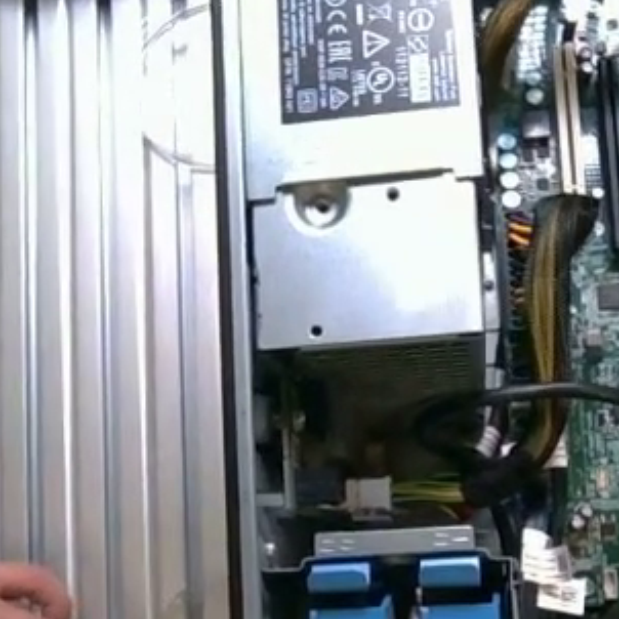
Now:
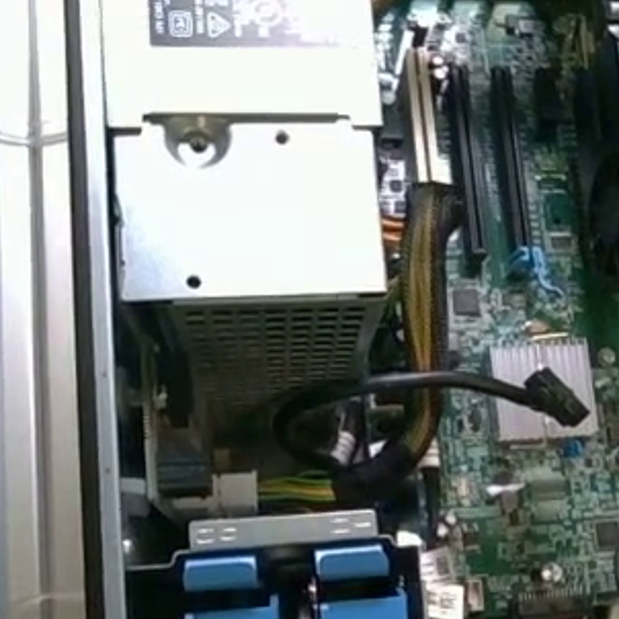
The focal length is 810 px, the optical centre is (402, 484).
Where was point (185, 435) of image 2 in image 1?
[325, 448]
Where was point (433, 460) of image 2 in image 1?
[560, 461]
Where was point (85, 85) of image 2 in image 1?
[229, 164]
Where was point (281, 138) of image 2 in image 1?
[393, 195]
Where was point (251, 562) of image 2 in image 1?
[364, 569]
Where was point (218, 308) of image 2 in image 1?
[338, 350]
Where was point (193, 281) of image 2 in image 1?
[316, 330]
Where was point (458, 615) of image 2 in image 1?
[578, 608]
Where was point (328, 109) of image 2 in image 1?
[434, 164]
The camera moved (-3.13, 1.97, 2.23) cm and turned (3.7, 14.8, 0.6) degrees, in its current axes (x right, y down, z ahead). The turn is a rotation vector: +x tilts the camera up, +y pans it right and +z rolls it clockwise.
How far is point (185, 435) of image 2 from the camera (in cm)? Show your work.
Match in image 1: (325, 448)
Lens distortion: small
With the camera's turn undone = (325, 448) rotated by (-3.7, -14.8, -0.6) degrees = (103, 502)
Shift in x = 103 - 185 = -82 px
Pixels from centre = 103 - 402 = -299 px
Depth = (focal length * move right - pixels from centre * move ahead) / shift = (810 * (-3.13) - (-299) * 2.23) / (-82) = (-2535.3 - (-666.77)) / (-82) = -1868.53 / (-82) = 22.8 cm
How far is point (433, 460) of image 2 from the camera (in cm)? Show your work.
Match in image 1: (560, 461)
Lens distortion: small
With the camera's turn undone = (560, 461) rotated by (-3.7, -14.8, -0.6) degrees = (349, 513)
Shift in x = 349 - 433 = -84 px
Pixels from centre = 349 - 402 = -53 px
Depth = (focal length * move right - pixels from centre * move ahead) / shift = (810 * (-3.13) - (-53) * 2.23) / (-84) = (-2535.3 - (-118.19)) / (-84) = -2417.11 / (-84) = 28.8 cm
